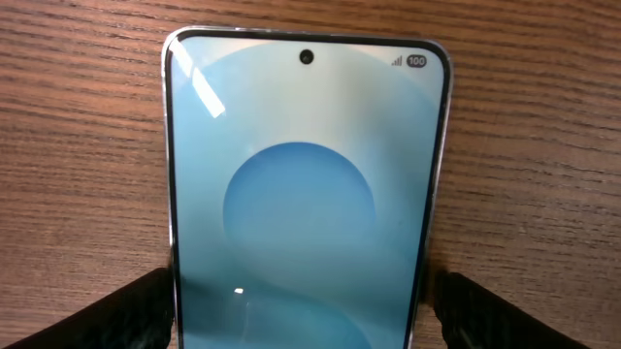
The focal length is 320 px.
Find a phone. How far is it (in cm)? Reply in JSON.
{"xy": [305, 111], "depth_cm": 8.2}
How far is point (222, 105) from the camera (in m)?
0.08
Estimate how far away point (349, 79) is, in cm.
8.0
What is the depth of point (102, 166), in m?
0.09
